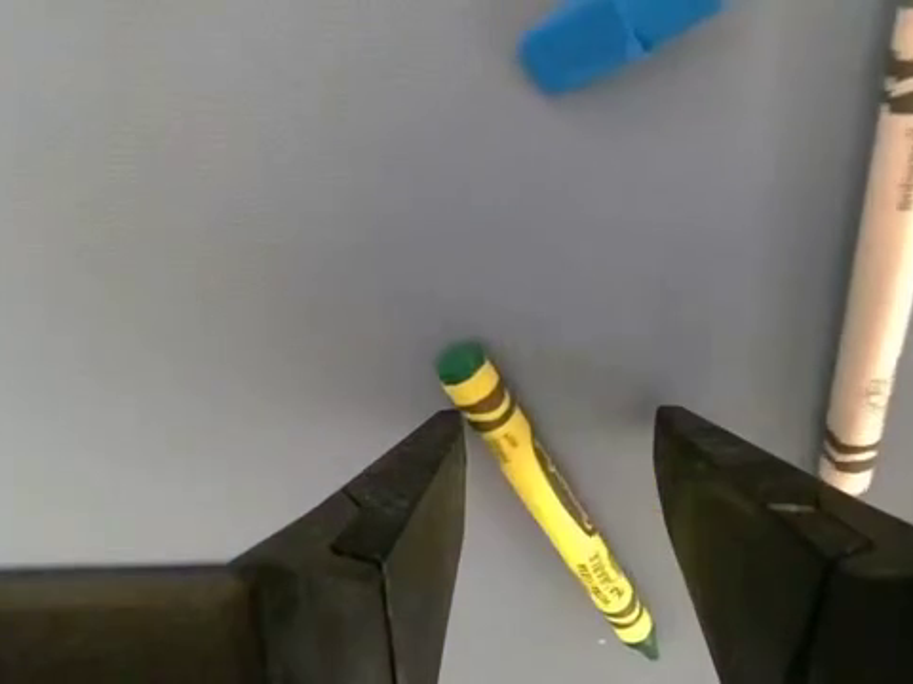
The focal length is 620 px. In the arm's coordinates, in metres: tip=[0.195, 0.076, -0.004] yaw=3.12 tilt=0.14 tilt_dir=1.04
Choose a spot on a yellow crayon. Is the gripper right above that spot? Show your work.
Yellow crayon: pixel (539, 483)
Where the gripper would land: (558, 427)
Error right in the image ≈ -0.003 m
Error up in the image ≈ -0.009 m
Image right, in the arm's axes = (cos(yaw), sin(yaw)) = (cos(3.12), sin(3.12)) = (-1.000, 0.022)
Image up, in the arm's axes = (-sin(yaw), cos(yaw)) = (-0.022, -1.000)
Move = error right · image right + error up · image up = -0.003 · (-1.000, 0.022) + (-0.009) · (-0.022, -1.000) = (0.003, 0.009) m
Target = tip + move = (0.195, 0.076) + (0.003, 0.009) = (0.198, 0.085) m
Distance to move = √(0.003² + 0.009²) = 0.009 m
Lined up (within 0.02 m)? 0.009 < 0.02, so yes
